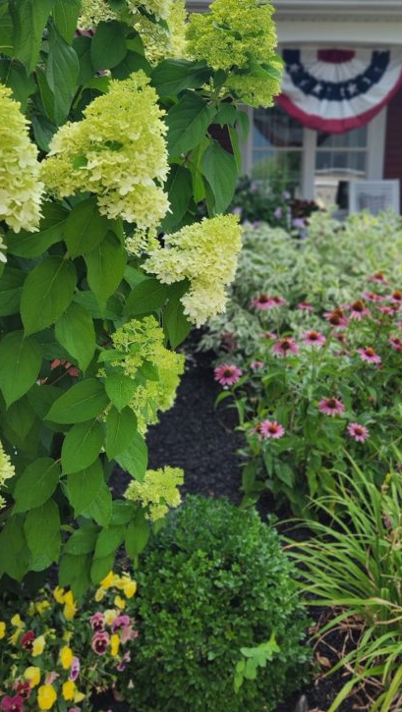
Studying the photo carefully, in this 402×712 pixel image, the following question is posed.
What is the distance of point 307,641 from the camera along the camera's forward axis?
228 centimetres

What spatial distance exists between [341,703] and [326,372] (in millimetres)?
1319

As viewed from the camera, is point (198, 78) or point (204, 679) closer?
point (198, 78)

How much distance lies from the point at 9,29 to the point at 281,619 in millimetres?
1751

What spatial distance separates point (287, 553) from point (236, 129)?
5.19ft

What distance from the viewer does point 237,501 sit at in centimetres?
306

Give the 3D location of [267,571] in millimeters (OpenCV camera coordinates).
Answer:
(205, 655, 2162)

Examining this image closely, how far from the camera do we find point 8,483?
1.51 m

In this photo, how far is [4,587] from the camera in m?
2.10

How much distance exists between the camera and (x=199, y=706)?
201 cm

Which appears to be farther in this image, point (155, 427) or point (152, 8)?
point (155, 427)

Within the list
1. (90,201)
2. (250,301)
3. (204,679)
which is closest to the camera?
(90,201)

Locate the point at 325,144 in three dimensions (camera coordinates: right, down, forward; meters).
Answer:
(1.77, -3.00, 9.59)

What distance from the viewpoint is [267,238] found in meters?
5.33

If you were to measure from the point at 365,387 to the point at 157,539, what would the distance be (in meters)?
1.32

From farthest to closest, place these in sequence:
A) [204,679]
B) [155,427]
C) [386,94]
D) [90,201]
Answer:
[386,94], [155,427], [204,679], [90,201]

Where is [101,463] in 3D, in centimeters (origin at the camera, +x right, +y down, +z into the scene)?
(-21, 23, 151)

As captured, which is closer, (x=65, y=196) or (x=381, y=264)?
(x=65, y=196)

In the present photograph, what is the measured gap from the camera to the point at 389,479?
2.73 meters

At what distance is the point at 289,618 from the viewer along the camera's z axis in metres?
2.25

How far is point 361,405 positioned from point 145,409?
2029mm

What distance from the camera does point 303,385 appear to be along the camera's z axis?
3029mm

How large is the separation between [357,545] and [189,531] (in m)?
0.58
